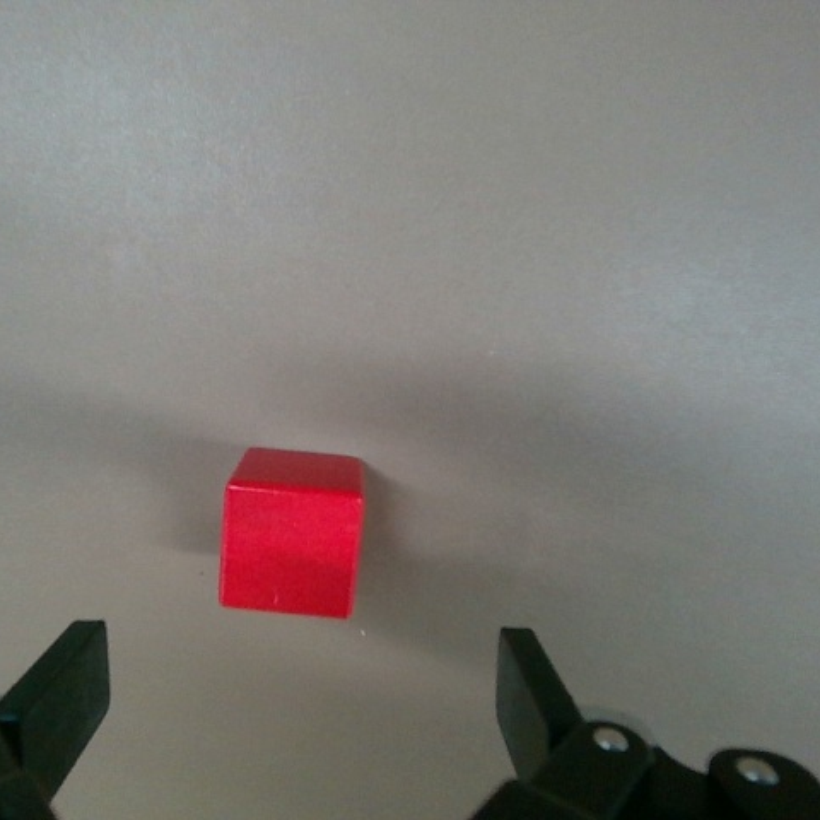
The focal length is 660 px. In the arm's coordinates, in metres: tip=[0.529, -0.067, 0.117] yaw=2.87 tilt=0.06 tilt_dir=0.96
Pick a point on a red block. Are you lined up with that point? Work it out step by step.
Red block: pixel (292, 516)
Going straight down, the gripper lands at: (319, 569)
Error right in the image ≈ -0.009 m
Error up in the image ≈ 0.019 m
Image right, in the arm's axes = (cos(yaw), sin(yaw)) = (cos(2.87), sin(2.87)) = (-0.963, 0.268)
Image up, in the arm's axes = (-sin(yaw), cos(yaw)) = (-0.268, -0.963)
Move = error right * image right + error up * image up = -0.009 * (-0.963, 0.268) + 0.019 * (-0.268, -0.963) = (0.004, -0.021) m
Goal = tip + move = (0.529, -0.067) + (0.004, -0.021) = (0.533, -0.088) m
Distance to move = sqrt(0.004^2 + (-0.021)^2) = 0.021 m
Lined up (within 0.02 m)? 0.021 >= 0.02, so no
